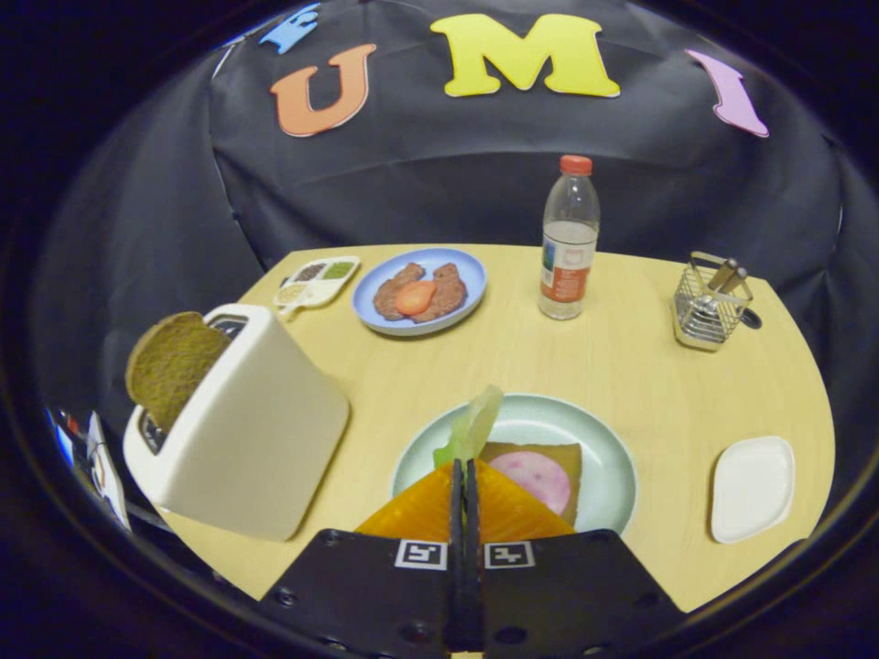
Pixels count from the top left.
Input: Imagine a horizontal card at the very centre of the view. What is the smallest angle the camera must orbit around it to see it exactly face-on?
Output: 46°
